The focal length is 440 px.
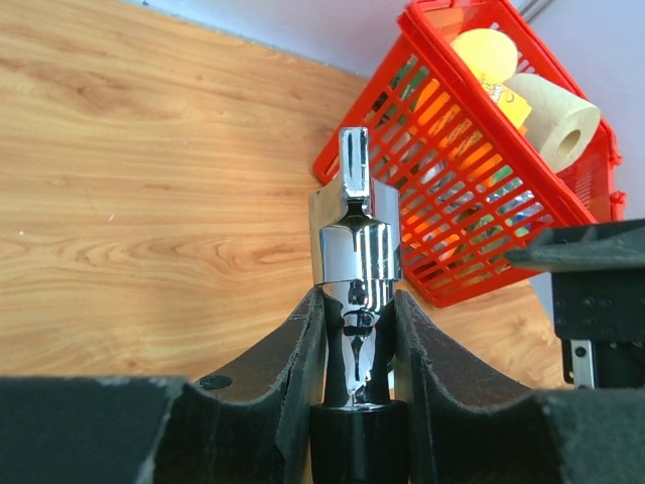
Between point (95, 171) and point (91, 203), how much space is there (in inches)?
1.34

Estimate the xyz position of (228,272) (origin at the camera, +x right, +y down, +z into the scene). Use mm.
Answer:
(-89, 29, 427)

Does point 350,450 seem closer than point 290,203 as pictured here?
Yes

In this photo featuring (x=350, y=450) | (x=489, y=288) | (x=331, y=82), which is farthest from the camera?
(x=331, y=82)

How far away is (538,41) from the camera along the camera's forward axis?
0.700 metres

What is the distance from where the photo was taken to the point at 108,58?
0.477 metres

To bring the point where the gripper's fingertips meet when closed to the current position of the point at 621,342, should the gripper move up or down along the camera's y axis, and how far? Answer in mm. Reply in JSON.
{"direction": "down", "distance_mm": 31}

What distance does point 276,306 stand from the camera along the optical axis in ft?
1.436

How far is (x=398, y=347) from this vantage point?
0.126 metres

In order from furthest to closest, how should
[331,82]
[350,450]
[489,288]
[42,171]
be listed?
[331,82] > [489,288] > [42,171] > [350,450]

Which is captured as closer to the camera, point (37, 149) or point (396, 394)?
point (396, 394)

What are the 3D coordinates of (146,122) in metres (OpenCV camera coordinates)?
(-0.178, -0.122, 0.463)

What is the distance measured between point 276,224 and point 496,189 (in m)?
0.238

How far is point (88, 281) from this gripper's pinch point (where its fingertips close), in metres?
0.280

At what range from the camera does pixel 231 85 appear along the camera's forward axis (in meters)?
0.568

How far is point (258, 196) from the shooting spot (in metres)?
0.498

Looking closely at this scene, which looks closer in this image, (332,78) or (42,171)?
(42,171)

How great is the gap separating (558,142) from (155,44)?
505 mm

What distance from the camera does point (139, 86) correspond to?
0.481 meters

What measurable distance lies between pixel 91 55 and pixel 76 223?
20.2cm

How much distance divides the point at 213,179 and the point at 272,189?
0.072m

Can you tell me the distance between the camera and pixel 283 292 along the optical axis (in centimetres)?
45.1

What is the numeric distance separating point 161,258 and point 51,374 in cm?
12.2

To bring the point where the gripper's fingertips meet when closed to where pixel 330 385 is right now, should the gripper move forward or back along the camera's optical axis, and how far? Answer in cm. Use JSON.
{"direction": "back", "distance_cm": 2.9}

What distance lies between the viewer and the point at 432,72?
1.313 ft

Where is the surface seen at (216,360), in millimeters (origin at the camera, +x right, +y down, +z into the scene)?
(-88, 100, 375)

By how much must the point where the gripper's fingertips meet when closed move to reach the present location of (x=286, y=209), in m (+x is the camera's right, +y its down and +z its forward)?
(-0.053, -0.057, 0.365)
